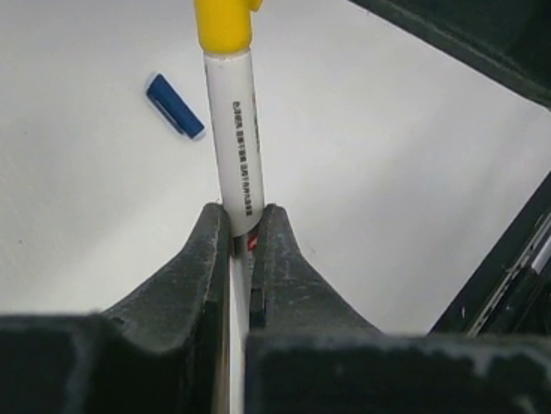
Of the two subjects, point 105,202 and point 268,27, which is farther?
point 268,27

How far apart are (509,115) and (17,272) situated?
0.430m

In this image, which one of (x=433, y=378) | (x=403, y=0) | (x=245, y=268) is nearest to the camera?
(x=433, y=378)

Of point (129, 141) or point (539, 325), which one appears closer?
point (129, 141)

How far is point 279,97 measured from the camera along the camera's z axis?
38.9 cm

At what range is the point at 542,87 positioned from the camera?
117 millimetres

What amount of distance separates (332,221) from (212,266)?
28.2cm

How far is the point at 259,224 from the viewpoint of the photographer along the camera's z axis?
139mm

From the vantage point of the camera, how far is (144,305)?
0.088 metres

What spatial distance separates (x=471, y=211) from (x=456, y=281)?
0.204 ft

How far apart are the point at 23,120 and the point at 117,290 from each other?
10.0 centimetres

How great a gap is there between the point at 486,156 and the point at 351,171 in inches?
5.93

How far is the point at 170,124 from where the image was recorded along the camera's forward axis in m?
0.340

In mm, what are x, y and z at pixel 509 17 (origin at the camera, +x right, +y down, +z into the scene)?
(46, -37, 111)

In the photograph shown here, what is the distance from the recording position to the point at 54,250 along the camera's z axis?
0.948ft

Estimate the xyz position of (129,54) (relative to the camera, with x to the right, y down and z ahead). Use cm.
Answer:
(-8.6, -9.0, 33.8)

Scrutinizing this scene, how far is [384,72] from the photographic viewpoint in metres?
0.449

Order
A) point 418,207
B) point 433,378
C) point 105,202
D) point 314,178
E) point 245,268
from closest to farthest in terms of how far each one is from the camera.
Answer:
point 433,378 → point 245,268 → point 105,202 → point 314,178 → point 418,207

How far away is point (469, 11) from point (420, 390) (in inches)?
3.75

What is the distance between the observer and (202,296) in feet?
0.305

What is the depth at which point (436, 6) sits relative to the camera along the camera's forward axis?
109mm

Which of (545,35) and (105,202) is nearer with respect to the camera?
(545,35)

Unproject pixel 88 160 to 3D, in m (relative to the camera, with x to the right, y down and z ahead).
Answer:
(-0.099, -0.025, 0.309)
